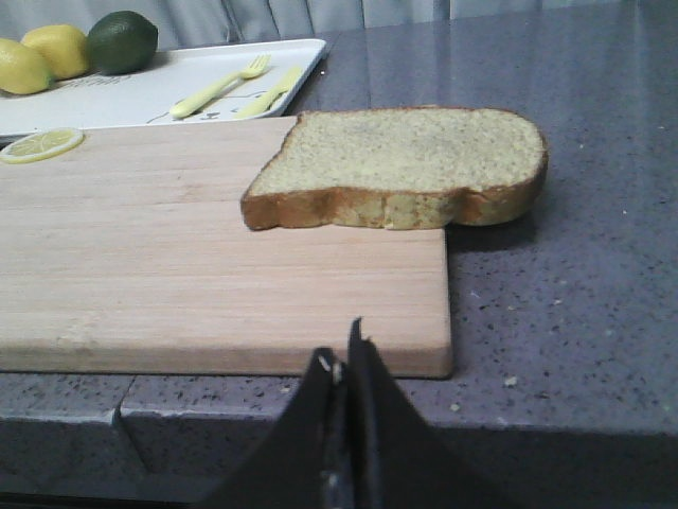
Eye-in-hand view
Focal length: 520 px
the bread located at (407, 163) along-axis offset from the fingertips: 15.9 cm
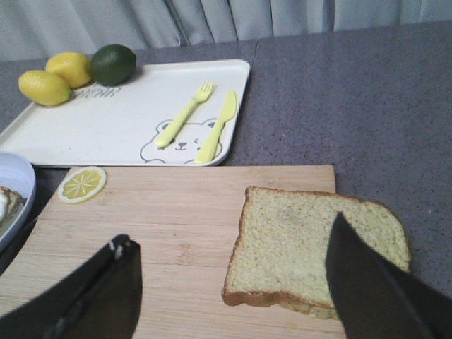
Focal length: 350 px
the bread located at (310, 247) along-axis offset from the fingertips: 15.7 cm
